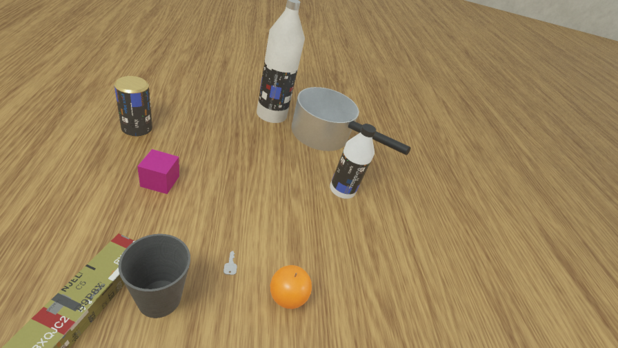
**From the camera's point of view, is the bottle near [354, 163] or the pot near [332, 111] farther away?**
The pot.

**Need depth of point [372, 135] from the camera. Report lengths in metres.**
About 0.701 m.

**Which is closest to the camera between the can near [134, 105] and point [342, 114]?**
The can near [134, 105].

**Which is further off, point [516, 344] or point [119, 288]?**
Point [516, 344].

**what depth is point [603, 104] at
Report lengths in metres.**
About 1.782 m.

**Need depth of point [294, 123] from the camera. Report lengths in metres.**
About 0.924 m.

